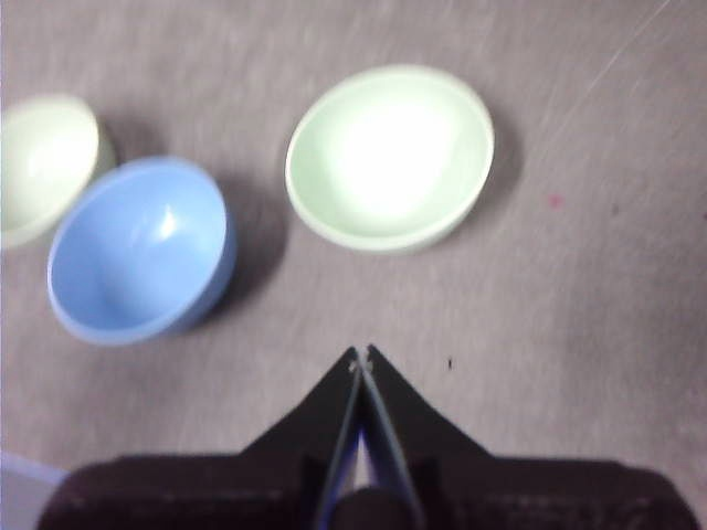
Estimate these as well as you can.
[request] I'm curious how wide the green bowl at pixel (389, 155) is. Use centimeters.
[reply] Roughly 13.8 centimeters.
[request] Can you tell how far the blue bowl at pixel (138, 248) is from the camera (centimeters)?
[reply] Depth: 40.4 centimeters.
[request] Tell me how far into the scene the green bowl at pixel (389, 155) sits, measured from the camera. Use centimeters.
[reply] The camera is 38.0 centimeters from the green bowl at pixel (389, 155).
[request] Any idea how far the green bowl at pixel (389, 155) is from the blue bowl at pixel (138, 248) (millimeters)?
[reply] Around 215 millimeters.
